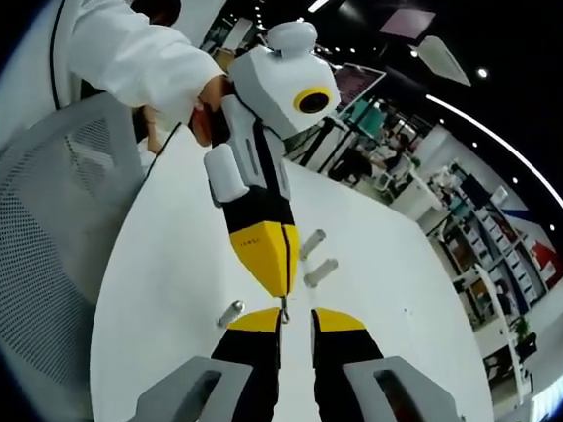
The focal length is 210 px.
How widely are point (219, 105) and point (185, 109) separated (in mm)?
59

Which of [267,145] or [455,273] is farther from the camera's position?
[455,273]

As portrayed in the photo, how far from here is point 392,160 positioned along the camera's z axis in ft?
8.34

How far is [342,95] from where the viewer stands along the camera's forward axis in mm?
660

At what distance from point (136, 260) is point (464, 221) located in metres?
5.25

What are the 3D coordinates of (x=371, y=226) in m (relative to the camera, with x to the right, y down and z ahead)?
(0.285, 0.049, 0.620)

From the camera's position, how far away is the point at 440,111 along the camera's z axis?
403.6 centimetres

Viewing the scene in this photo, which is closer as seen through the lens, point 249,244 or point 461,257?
point 249,244

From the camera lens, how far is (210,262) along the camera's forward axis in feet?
0.91

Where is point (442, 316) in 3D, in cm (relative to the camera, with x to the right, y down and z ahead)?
(53.1, 34.5, 47.2)

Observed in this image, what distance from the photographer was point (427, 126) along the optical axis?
4417mm

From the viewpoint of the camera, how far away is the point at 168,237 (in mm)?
267

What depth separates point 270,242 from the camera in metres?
0.11

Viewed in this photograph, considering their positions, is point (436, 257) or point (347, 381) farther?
point (436, 257)

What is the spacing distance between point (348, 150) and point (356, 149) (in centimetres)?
11.2

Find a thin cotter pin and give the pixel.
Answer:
[285, 315]

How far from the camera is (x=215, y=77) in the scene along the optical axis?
136 mm

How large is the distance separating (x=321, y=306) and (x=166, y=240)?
0.26 meters
